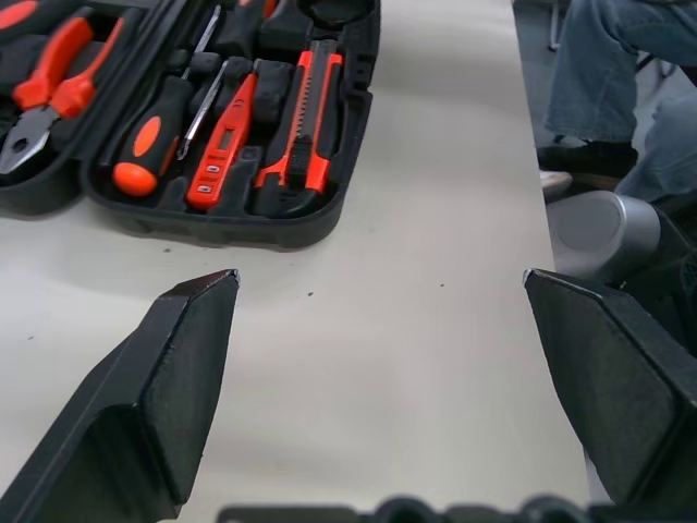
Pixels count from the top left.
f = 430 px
How far away does the slim orange screwdriver at [223, 148] sit from the point where this was shot? Answer: Approx. 23.6 cm
How far is the slim orange screwdriver at [223, 148] located from point [420, 471]? Answer: Approx. 18.9 cm
Estimate depth: point [420, 471]. Answer: Approx. 17.4 cm
What depth does the camera see point [653, 379] at? Answer: Approx. 6.2 cm
From this vantage point, how far off is point [292, 143]? Answer: Approx. 24.1 cm
Estimate the distance from the camera to point [236, 38]. Answer: Approx. 27.9 cm
Need depth of point [319, 489] from the camera. Answer: Approx. 16.9 cm
